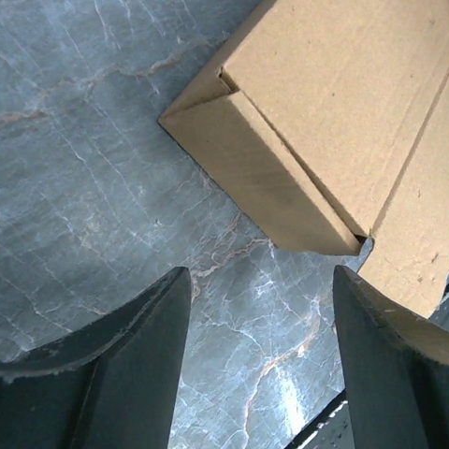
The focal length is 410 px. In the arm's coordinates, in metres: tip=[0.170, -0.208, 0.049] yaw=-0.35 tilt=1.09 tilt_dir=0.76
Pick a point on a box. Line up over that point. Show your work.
Box: pixel (334, 116)
Where the gripper would land: (198, 270)
Offset right in the picture ~ 0.029 m
Offset up in the picture ~ 0.062 m
Picture right, in the arm's axes = (cos(yaw), sin(yaw)) = (cos(-0.35), sin(-0.35)) = (0.939, -0.343)
Picture up, in the arm's axes = (-sin(yaw), cos(yaw)) = (0.343, 0.939)
Move = offset right * picture right + offset up * picture up = 0.029 * (0.939, -0.343) + 0.062 * (0.343, 0.939) = (0.048, 0.048) m
New position = tip + move = (0.170, -0.208) + (0.048, 0.048) = (0.218, -0.160) m
Length of the move = sqrt(0.048**2 + 0.048**2) = 0.068 m
Already lined up (within 0.02 m)? 0.068 >= 0.02, so no
